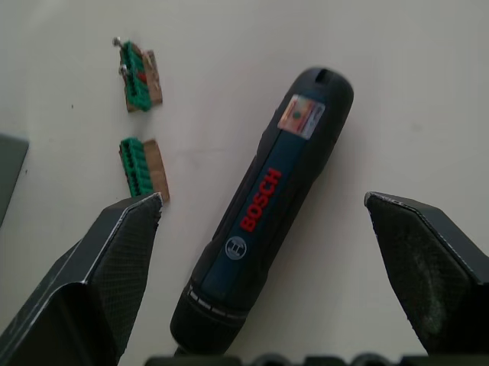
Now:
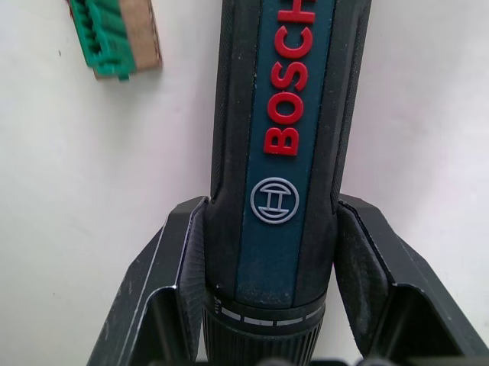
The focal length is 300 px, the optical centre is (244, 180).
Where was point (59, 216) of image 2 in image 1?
hidden
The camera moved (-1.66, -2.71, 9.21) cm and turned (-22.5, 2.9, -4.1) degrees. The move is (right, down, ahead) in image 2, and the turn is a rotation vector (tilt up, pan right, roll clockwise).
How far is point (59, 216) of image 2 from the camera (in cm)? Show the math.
Match in image 1: hidden, so can't triangulate
Depth by eye ≈ 12.5 cm
